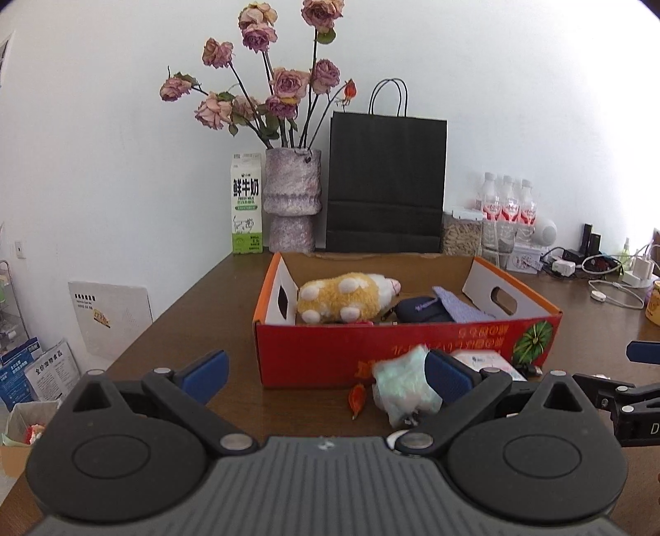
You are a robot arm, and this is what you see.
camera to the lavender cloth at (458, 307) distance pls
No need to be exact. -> 35 centimeters
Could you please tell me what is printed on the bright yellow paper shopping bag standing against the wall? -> The paper shopping bag against the wall is actually black, and its visible side looks plain.
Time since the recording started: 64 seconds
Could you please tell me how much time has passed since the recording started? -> 64 seconds have passed since the recording started.
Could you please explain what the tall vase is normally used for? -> A vase is normally used to hold and display flowers.
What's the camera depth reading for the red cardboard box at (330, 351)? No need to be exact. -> 26 centimeters
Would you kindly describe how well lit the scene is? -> The scene is brightly lit, with the right side of the wall looking especially bright.
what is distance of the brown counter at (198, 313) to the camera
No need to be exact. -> 41 centimeters
